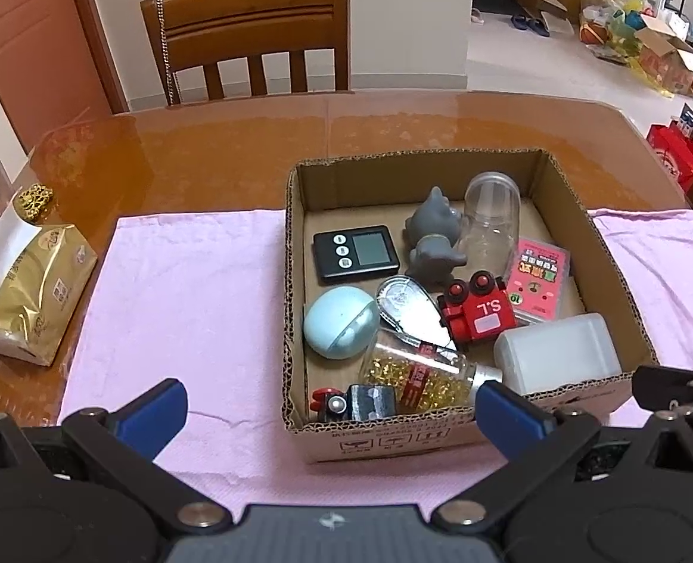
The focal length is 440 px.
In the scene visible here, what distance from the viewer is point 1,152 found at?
1114 mm

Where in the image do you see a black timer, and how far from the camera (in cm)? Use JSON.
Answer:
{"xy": [354, 252], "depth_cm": 38.5}

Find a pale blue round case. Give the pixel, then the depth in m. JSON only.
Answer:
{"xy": [339, 322], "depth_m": 0.322}

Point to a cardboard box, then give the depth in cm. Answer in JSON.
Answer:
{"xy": [593, 230], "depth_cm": 32.7}

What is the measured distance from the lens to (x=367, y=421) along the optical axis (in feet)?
0.786

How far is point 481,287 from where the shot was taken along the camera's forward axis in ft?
1.045

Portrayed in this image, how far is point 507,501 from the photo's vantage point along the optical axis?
0.062 meters

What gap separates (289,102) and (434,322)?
1.375ft

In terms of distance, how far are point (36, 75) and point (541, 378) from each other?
6.404 feet

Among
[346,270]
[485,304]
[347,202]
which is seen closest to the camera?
[485,304]

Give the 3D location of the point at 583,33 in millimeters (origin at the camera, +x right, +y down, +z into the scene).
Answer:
(1844, -1897, 2675)

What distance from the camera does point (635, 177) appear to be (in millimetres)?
490

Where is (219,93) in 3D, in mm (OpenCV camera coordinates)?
(-251, -375, 804)

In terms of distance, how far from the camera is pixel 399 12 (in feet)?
5.915

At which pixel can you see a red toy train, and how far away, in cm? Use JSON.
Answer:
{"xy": [476, 309], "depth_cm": 31.5}

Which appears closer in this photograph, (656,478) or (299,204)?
(656,478)

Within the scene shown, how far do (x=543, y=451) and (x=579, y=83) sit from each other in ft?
9.260

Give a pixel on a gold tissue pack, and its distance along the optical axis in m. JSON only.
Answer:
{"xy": [33, 295], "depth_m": 0.327}

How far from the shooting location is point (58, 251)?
35.8 cm

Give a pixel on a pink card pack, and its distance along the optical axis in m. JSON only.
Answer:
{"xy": [543, 280], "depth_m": 0.350}

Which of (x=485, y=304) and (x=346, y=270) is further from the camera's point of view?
(x=346, y=270)

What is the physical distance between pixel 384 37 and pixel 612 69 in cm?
176.6

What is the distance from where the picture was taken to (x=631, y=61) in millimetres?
2477
